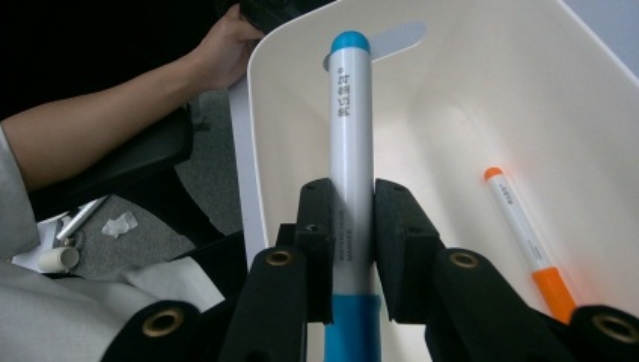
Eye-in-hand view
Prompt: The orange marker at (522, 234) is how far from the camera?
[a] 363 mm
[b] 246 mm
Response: b

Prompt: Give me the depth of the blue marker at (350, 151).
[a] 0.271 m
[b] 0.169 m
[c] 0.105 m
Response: c

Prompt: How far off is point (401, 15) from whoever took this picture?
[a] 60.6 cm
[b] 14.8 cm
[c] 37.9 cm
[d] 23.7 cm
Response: d

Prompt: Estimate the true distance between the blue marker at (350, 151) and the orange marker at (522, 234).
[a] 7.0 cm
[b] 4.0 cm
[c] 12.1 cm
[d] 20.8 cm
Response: d

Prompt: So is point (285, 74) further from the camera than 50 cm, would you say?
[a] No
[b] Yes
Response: a

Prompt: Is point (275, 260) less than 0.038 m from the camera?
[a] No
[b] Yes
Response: a

